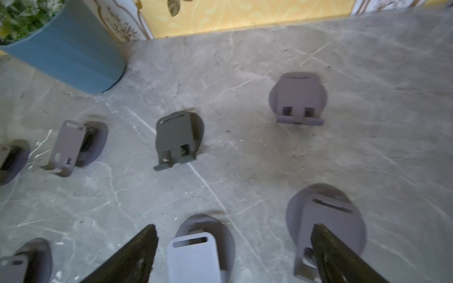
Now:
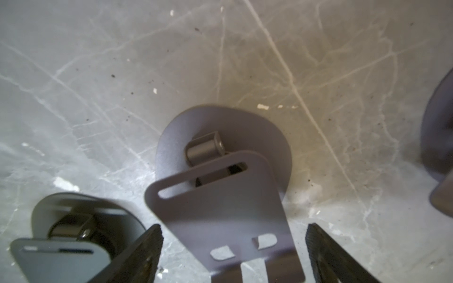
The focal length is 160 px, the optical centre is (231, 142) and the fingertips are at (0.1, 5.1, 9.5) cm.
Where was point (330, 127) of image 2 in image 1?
[246, 233]
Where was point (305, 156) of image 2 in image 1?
[238, 249]
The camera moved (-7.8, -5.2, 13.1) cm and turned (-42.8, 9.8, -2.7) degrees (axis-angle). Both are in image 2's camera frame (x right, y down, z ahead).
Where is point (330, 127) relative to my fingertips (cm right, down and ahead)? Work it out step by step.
Same point in image 1: (246, 233)
Lens distortion: small
With the camera's turn undone = (246, 233) rotated by (42.8, -9.8, 2.7) degrees = (216, 104)
Shift in x = 216 − 330 = -114 px
Pixels from centre = 216 − 231 = -15 px
Depth = (focal length × move right − pixels from centre × move ahead) / shift = (160 × (-7.8) − (-15) × 13.1) / (-114) = (-1248 − (-196.5)) / (-114) = -1051.5 / (-114) = 9.2 cm
Right of the camera = (x − centre x) × depth / focal length = (330 − 231) × 9.2 / 160 = 5.7 cm
Down from the camera = (y − centre y) × depth / focal length = (127 − 142) × 9.2 / 160 = -0.9 cm
From the fingertips = (right, down, depth) − fingertips = (5.7, -0.9, 9.2) − (0.1, 5.1, 9.5) = (5.6, -6.0, -0.3) cm
Between the fingers? no
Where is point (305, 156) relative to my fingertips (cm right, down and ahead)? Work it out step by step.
Same point in image 1: (238, 249)
Lens distortion: small
With the camera's turn undone = (238, 249) rotated by (42.8, -9.8, 2.7) degrees = (209, 116)
Shift in x = 209 − 305 = -96 px
Pixels from centre = 209 − 231 = -22 px
Depth = (focal length × move right − pixels from centre × move ahead) / shift = (160 × (-7.8) − (-22) × 13.1) / (-96) = (-1248 − (-288.2)) / (-96) = -959.8 / (-96) = 10.0 cm
Right of the camera = (x − centre x) × depth / focal length = (305 − 231) × 10.0 / 160 = 4.6 cm
Down from the camera = (y − centre y) × depth / focal length = (156 − 142) × 10.0 / 160 = 0.9 cm
From the fingertips = (right, down, depth) − fingertips = (4.6, 0.9, 10.0) − (0.1, 5.1, 9.5) = (4.5, -4.2, 0.5) cm
Between the fingers? no
